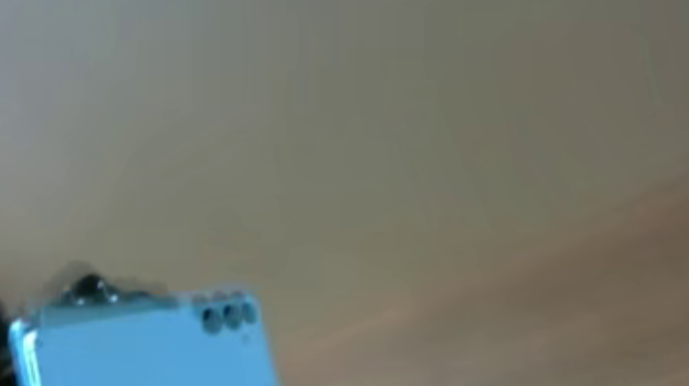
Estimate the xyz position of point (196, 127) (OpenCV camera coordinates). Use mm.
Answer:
(-168, -75, 738)

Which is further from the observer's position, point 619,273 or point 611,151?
point 611,151

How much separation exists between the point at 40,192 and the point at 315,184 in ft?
1.266

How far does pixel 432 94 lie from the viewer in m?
0.644

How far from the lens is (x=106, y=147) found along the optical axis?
787 millimetres

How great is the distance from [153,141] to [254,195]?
13.5 cm

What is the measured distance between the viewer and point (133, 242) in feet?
2.827

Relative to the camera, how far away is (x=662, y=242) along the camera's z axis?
55.1 cm

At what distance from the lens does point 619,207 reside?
63.6 centimetres

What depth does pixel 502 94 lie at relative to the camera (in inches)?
24.61

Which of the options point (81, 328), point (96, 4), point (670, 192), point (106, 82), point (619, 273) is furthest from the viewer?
point (106, 82)

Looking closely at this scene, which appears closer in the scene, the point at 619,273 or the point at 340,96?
the point at 619,273

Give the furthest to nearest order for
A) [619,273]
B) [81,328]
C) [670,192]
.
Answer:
[670,192], [619,273], [81,328]

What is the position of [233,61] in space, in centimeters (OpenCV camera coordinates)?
(-11.6, -13.9, 68.1)

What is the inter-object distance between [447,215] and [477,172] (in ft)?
0.218

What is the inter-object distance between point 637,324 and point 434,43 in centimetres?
31.6

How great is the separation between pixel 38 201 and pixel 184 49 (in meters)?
0.340

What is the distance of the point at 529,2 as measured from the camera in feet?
1.875

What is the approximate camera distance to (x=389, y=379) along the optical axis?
0.663 metres

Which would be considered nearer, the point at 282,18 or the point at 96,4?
the point at 282,18

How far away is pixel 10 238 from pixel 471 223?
0.650 metres

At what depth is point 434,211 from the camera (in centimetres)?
71.8

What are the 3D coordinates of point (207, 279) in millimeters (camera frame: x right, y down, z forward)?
(-183, 118, 868)
